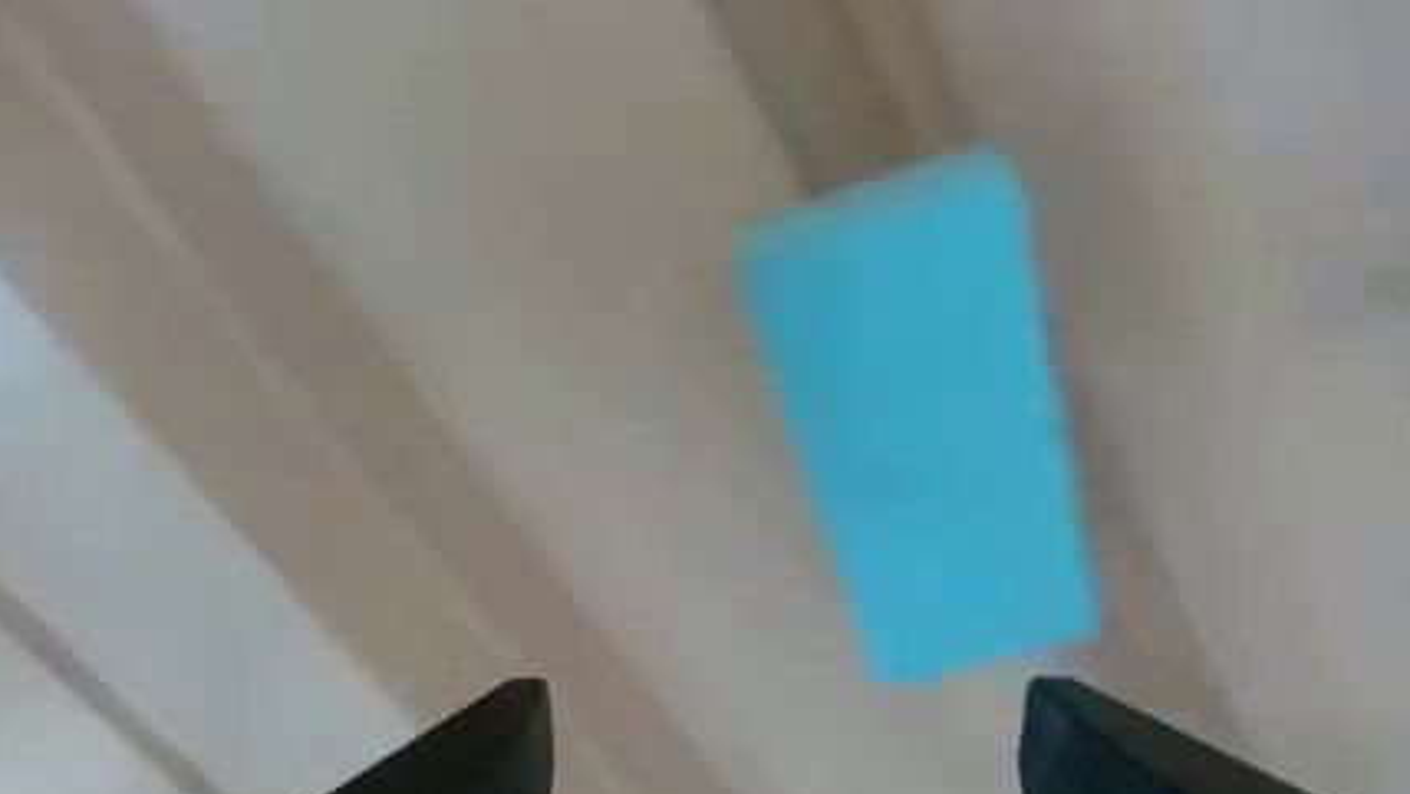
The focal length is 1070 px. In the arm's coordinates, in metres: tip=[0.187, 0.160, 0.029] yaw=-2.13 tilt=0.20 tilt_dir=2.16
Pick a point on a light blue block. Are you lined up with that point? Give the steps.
Light blue block: at (920, 459)
Where the gripper would land: (795, 519)
Offset right in the image ≈ 0.013 m
Offset up in the image ≈ 0.019 m
Image right, in the arm's axes = (cos(yaw), sin(yaw)) = (cos(-2.13), sin(-2.13)) = (-0.531, -0.848)
Image up, in the arm's axes = (-sin(yaw), cos(yaw)) = (0.848, -0.531)
Move = offset right × image right + offset up × image up = 0.013 × (-0.531, -0.848) + 0.019 × (0.848, -0.531) = (0.009, -0.021) m
Goal = tip + move = (0.187, 0.160) + (0.009, -0.021) = (0.196, 0.139) m
Distance to move = √(0.009² + (-0.021)²) = 0.023 m
Lined up (within 0.02 m)? 0.023 ≥ 0.02, so no
